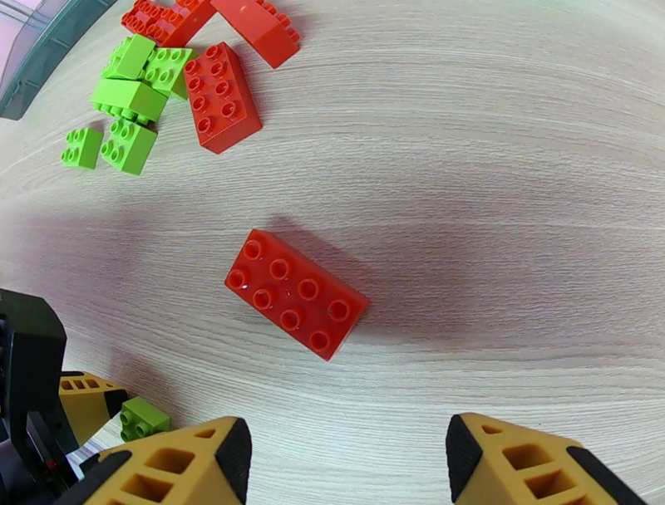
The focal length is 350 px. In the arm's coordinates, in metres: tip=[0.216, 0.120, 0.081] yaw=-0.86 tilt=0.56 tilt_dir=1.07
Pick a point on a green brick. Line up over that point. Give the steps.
Green brick: at (142, 417)
Spot straight below the gripper: (381, 369)
Error right in the image ≈ -0.148 m
Error up in the image ≈ -0.046 m
Image right, in the arm's axes = (cos(yaw), sin(yaw)) = (cos(-0.86), sin(-0.86)) = (0.652, -0.758)
Image up, in the arm's axes = (-sin(yaw), cos(yaw)) = (0.758, 0.652)
Move = error right × image right + error up × image up = -0.148 × (0.652, -0.758) + (-0.046) × (0.758, 0.652) = (-0.131, 0.082) m
Target = tip + move = (0.216, 0.120) + (-0.131, 0.082) = (0.085, 0.202) m
Length of the move = √((-0.131)² + 0.082²) = 0.155 m
Lined up to begin with (within 0.02 m)? 0.155 ≥ 0.02, so no
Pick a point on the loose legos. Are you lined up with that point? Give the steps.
Loose legos: at (167, 83)
Spot straight below the gripper: (381, 369)
Error right in the image ≈ -0.127 m
Error up in the image ≈ 0.166 m
Image right, in the arm's axes = (cos(yaw), sin(yaw)) = (cos(-0.86), sin(-0.86)) = (0.652, -0.758)
Image up, in the arm's axes = (-sin(yaw), cos(yaw)) = (0.758, 0.652)
Move = error right × image right + error up × image up = -0.127 × (0.652, -0.758) + 0.166 × (0.758, 0.652) = (0.043, 0.204) m
Target = tip + move = (0.216, 0.120) + (0.043, 0.204) = (0.259, 0.324) m
Length of the move = √(0.043² + 0.204²) = 0.208 m
Lined up (within 0.02 m)? 0.208 ≥ 0.02, so no
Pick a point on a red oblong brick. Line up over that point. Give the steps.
Red oblong brick: at (295, 292)
Spot straight below the gripper: (381, 369)
Error right in the image ≈ -0.035 m
Error up in the image ≈ 0.038 m
Image right, in the arm's axes = (cos(yaw), sin(yaw)) = (cos(-0.86), sin(-0.86)) = (0.652, -0.758)
Image up, in the arm's axes = (-sin(yaw), cos(yaw)) = (0.758, 0.652)
Move = error right × image right + error up × image up = -0.035 × (0.652, -0.758) + 0.038 × (0.758, 0.652) = (0.006, 0.051) m
Target = tip + move = (0.216, 0.120) + (0.006, 0.051) = (0.222, 0.171) m
Length of the move = √(0.006² + 0.051²) = 0.051 m
Lined up to begin with (within 0.02 m)? 0.051 ≥ 0.02, so no
